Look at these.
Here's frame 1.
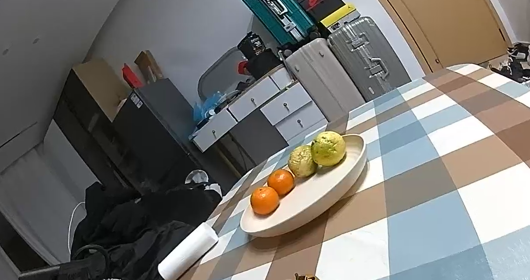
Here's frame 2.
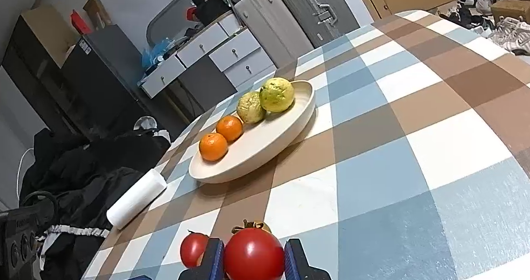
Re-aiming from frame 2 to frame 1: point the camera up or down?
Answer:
Up
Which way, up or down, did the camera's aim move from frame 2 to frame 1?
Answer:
Up
